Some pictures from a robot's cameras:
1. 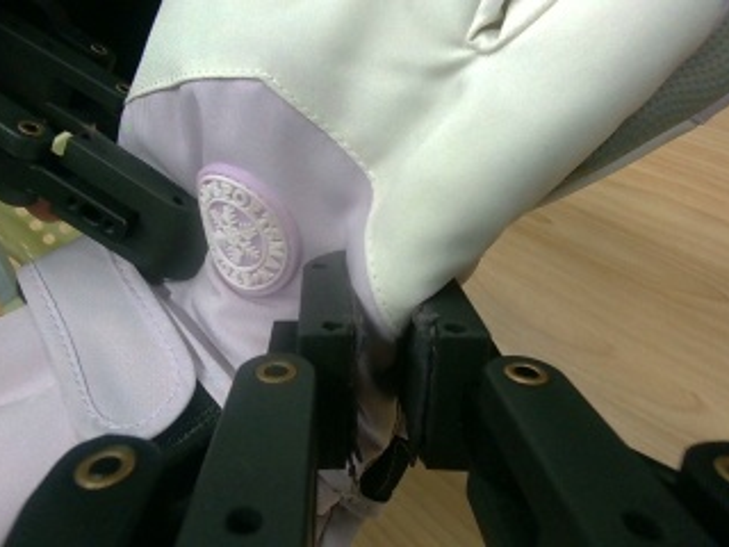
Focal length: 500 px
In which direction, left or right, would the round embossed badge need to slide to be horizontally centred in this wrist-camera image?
Right.

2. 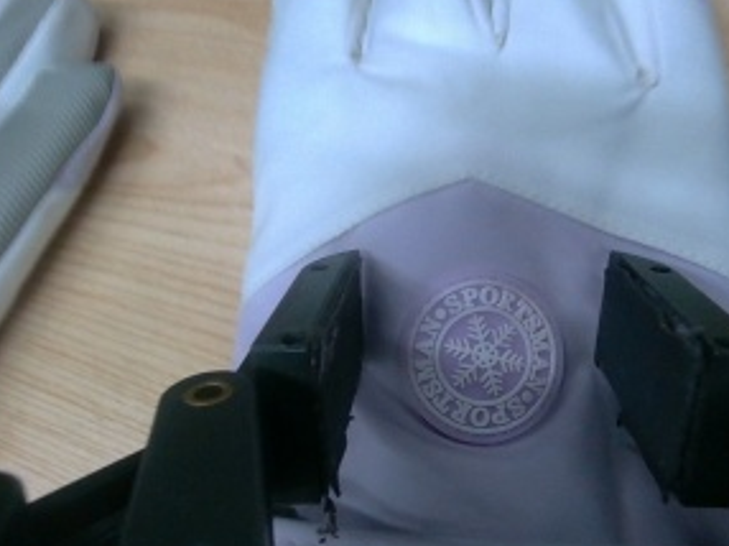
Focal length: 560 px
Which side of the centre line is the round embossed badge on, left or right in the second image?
Right.

